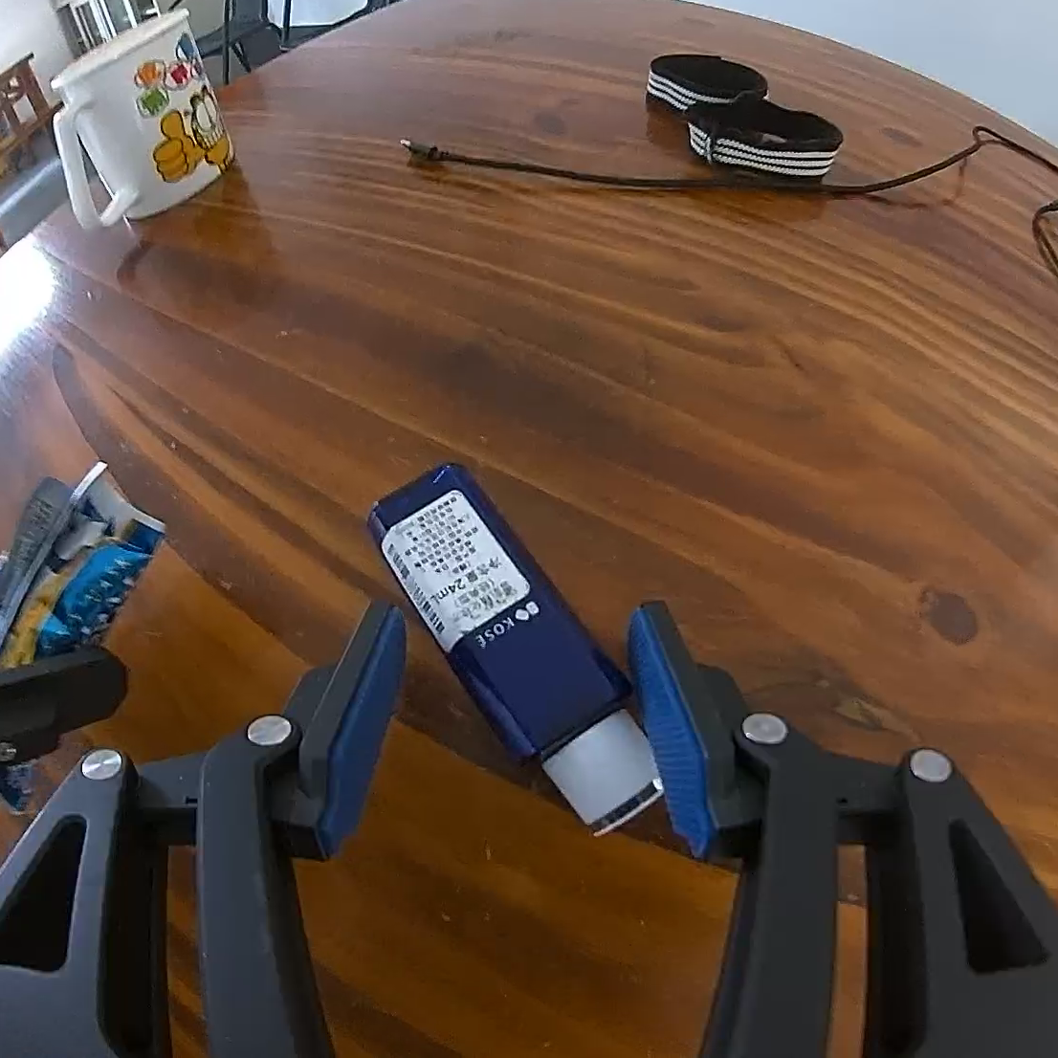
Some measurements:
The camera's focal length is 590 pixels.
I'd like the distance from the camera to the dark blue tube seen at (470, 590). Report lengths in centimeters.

12.0 cm

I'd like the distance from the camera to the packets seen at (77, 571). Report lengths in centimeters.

10.4 cm

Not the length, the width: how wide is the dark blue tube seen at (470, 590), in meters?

0.027 m

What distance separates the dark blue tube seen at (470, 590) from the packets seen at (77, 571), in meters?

0.090 m

